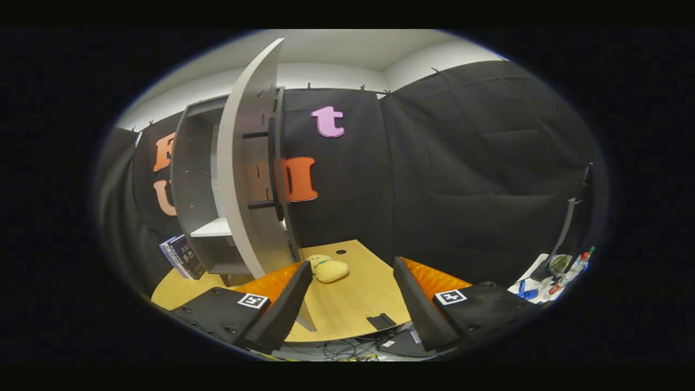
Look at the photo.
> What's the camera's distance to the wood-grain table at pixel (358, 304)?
about 51.4 centimetres
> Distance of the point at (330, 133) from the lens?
about 113.4 centimetres
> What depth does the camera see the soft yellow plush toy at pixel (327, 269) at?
about 68.6 centimetres
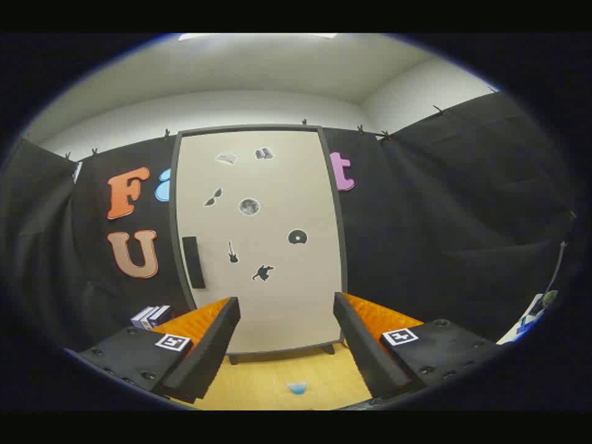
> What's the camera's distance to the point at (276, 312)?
about 45.5 centimetres
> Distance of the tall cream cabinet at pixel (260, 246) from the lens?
about 45.8 centimetres
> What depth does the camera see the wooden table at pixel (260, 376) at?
about 46.7 centimetres
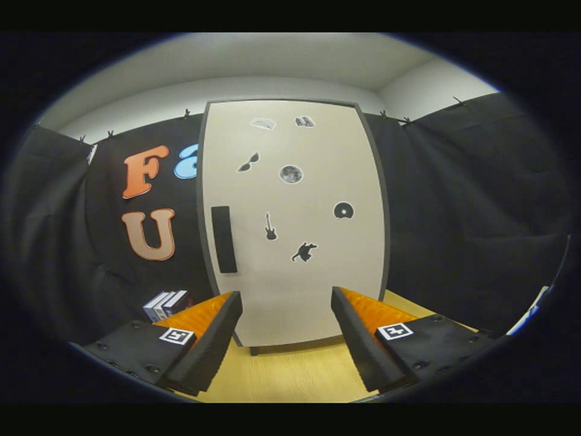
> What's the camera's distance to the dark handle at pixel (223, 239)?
about 36.7 centimetres
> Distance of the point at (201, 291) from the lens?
about 81.5 centimetres
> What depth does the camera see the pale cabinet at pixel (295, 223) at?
about 40.2 centimetres
